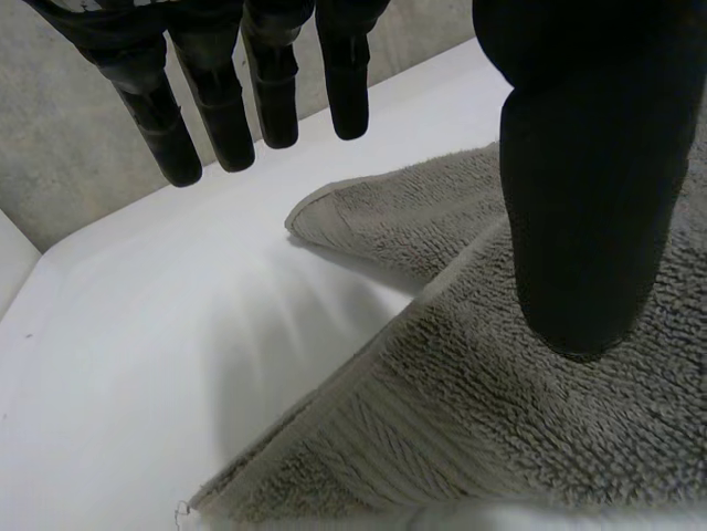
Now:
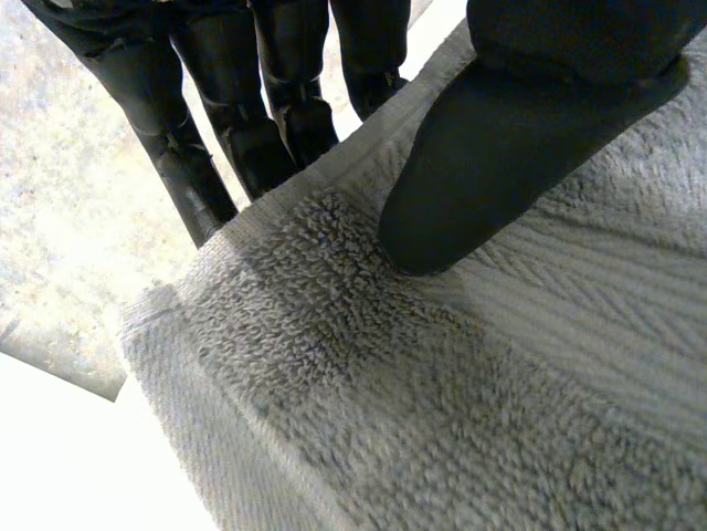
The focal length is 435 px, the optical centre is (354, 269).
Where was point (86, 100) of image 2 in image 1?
out of view
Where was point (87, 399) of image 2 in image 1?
[20, 240]
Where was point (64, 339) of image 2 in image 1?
[21, 179]
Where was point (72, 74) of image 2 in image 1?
out of view
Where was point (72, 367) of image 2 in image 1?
[16, 207]
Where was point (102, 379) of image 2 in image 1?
[39, 230]
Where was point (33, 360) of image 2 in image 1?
out of view
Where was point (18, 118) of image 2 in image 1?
out of view
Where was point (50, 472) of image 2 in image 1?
out of view
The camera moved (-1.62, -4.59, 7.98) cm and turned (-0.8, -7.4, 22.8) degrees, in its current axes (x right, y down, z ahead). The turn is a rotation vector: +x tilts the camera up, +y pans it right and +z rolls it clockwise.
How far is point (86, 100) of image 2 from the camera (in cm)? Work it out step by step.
Match in image 1: out of view, so can't triangulate
Depth ≈ 44.9 cm
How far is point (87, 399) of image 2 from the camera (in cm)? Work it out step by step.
Match in image 1: (20, 240)
Lens distortion: small
Corrected for the turn = (20, 240) rotated by (0.8, 7.4, -22.8) degrees = (113, 347)
Disparity in y = 347 − 399 = -52 px
Pixels from centre = 347 − 269 = 78 px
Depth = (focal length × move down − pixels from centre × move ahead) ÷ disparity = (435 × (-4.59) − 78 × 7.98) ÷ (-52) = (-1996.65 − 622.44) ÷ (-52) = -2619.09 ÷ (-52) = 50.4 cm
